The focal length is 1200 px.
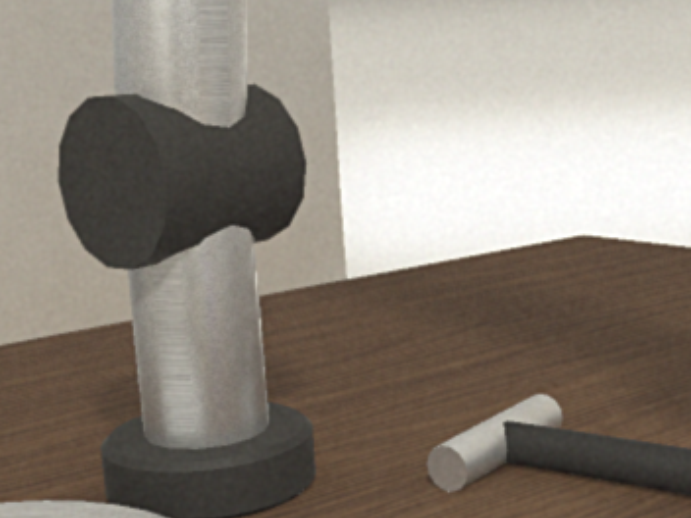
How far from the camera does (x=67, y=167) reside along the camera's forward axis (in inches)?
26.06

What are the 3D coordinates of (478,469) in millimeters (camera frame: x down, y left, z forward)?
(118, -74, 670)

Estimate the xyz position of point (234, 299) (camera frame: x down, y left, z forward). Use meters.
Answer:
(0.022, 0.061, 0.662)

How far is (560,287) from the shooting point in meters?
1.206

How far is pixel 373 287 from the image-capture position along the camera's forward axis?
1.273 metres

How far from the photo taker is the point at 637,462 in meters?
0.642

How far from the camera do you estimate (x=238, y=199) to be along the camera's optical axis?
64.8 centimetres

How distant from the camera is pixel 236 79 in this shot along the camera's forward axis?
2.126 feet

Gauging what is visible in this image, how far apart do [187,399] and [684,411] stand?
33.3 centimetres

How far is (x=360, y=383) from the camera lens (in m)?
0.904

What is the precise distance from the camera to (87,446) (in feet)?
2.618

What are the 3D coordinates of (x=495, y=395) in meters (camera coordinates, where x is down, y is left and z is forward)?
(0.097, -0.107, 0.848)

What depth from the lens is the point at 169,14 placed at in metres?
0.620
